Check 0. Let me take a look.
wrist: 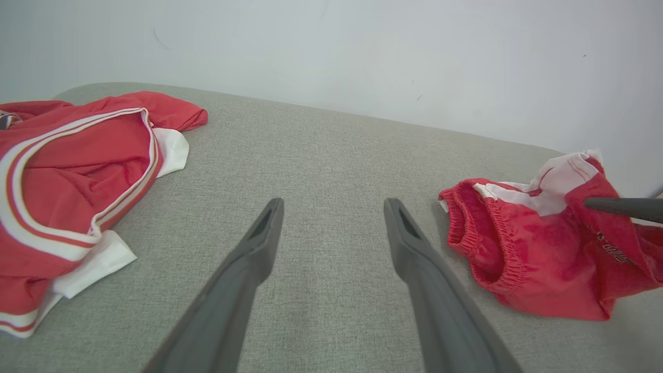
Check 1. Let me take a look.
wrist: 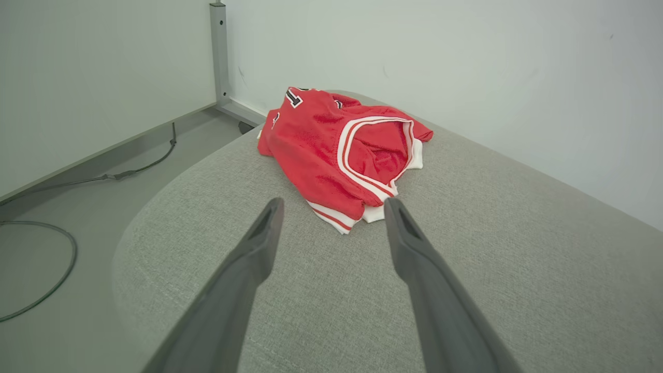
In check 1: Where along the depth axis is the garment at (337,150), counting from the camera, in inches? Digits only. 11.1
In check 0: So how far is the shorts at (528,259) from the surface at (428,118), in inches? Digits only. 19.9
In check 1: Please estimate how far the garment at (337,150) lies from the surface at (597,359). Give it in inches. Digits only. 12.2
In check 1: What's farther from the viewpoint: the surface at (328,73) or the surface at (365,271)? surface at (328,73)
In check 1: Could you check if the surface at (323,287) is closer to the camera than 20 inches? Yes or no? yes
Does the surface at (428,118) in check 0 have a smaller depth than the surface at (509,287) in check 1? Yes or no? no
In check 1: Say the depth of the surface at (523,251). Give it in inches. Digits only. 10.5
